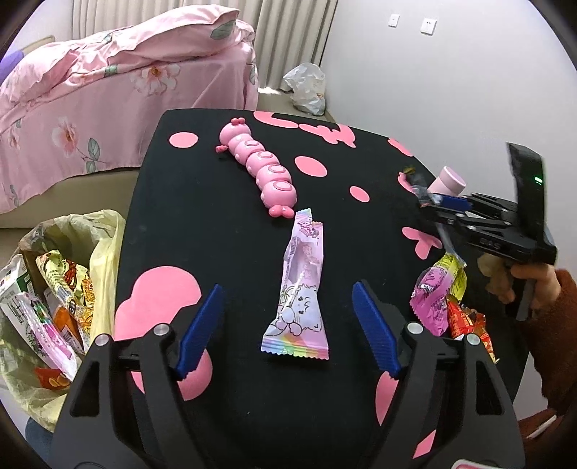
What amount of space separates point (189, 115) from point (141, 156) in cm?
25.1

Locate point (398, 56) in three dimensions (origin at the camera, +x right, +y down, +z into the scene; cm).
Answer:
(57.5, -88.8, 75.6)

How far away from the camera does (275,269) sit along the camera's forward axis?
0.529ft

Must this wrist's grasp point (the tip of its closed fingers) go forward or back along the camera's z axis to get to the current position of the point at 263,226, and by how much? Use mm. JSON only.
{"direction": "forward", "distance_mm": 55}

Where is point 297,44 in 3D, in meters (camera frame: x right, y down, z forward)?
(0.108, -1.760, 1.551)

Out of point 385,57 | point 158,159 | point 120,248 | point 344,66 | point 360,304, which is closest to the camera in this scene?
point 360,304

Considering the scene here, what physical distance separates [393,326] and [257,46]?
229.6 centimetres

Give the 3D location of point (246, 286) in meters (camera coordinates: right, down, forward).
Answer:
(-0.027, 0.039, 0.147)

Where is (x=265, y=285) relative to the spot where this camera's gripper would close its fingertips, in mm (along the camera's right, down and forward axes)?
(-14, 4, 20)

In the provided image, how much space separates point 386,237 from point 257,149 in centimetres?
16.6

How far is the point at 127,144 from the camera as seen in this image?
0.41m

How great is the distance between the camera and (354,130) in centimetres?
42.8

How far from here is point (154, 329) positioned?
0.226 feet

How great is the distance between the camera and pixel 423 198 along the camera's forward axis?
232 mm

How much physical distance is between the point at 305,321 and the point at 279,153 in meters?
0.22

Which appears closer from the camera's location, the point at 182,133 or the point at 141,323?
the point at 141,323

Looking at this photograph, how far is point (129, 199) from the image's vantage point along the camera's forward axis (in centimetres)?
54.2

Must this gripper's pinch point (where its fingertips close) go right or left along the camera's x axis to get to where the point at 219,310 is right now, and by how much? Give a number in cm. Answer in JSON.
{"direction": "left", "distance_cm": 3.5}

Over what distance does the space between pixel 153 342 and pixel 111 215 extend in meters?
0.17

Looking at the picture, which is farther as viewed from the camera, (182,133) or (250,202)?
(182,133)

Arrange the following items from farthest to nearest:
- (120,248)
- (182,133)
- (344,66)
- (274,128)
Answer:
(344,66) → (274,128) → (182,133) → (120,248)

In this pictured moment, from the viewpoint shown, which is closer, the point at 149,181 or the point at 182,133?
the point at 149,181

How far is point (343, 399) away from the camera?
4.23 inches

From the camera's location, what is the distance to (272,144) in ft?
0.94

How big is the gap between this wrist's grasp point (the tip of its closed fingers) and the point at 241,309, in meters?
0.03

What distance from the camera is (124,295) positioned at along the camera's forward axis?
115 mm

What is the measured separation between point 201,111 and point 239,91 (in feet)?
0.57
